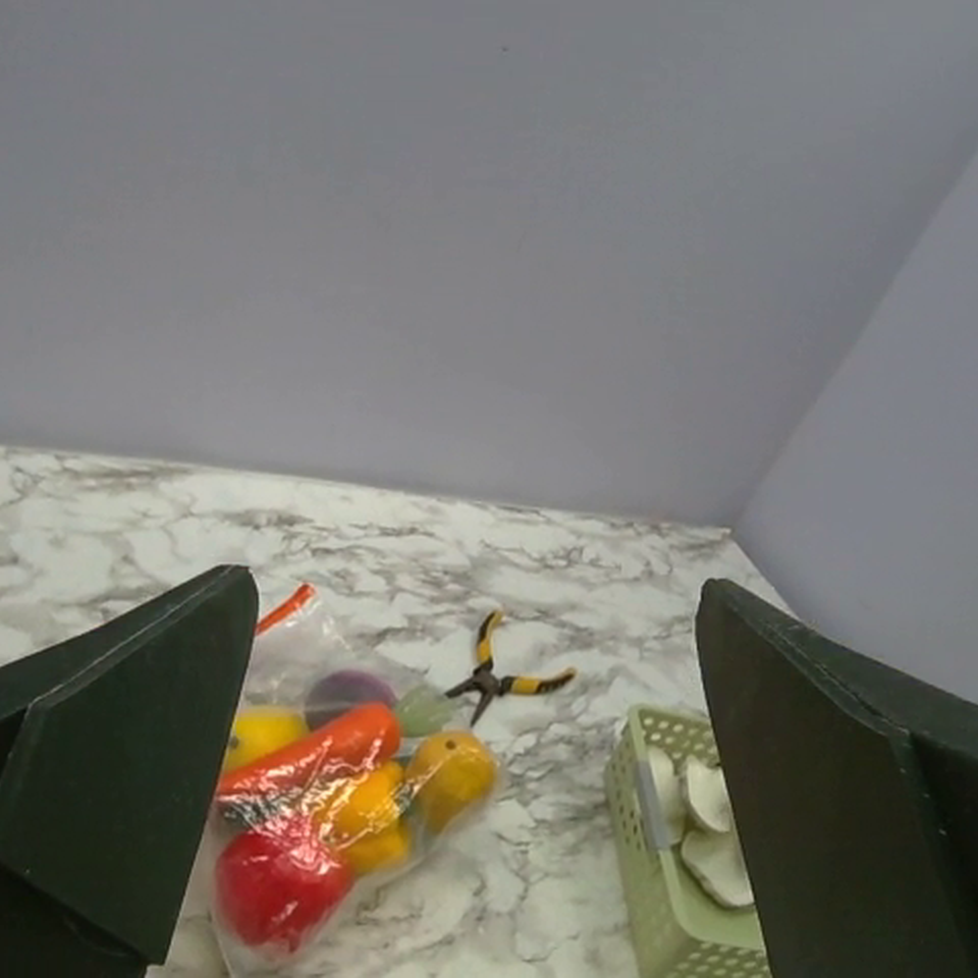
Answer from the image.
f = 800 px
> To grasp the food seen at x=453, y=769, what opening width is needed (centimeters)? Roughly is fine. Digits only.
6
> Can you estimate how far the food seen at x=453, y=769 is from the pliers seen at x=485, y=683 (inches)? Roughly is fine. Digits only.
9
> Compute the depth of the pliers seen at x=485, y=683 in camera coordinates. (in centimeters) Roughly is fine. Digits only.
76
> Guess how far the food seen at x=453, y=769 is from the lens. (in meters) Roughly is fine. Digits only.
0.53
